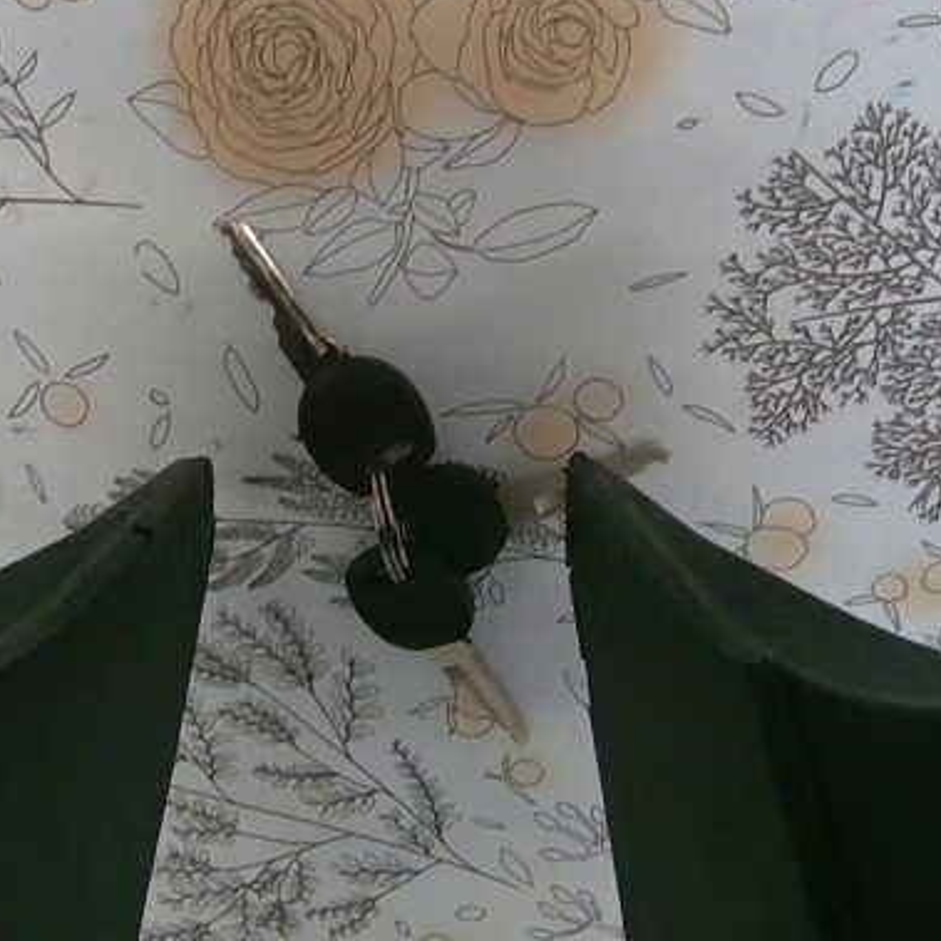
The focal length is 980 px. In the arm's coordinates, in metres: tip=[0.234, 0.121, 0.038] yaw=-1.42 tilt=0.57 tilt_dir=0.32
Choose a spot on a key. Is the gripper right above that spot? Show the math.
Key: at (363, 413)
Going straight down, the gripper lands at: (402, 427)
Gap right in the image: about -0.007 m
Gap up in the image: about 0.002 m
Image right, in the arm's axes = (cos(yaw), sin(yaw)) = (cos(-1.42), sin(-1.42)) = (0.150, -0.989)
Image up, in the arm's axes = (-sin(yaw), cos(yaw)) = (0.989, 0.150)
Move = gap right * image right + gap up * image up = -0.007 * (0.150, -0.989) + 0.002 * (0.989, 0.150) = (0.001, 0.007) m
Target = tip + move = (0.234, 0.121) + (0.001, 0.007) = (0.235, 0.128) m
Distance to move = sqrt(0.001^2 + 0.007^2) = 0.007 m
Lined up (within 0.02 m)? 0.007 < 0.02, so yes
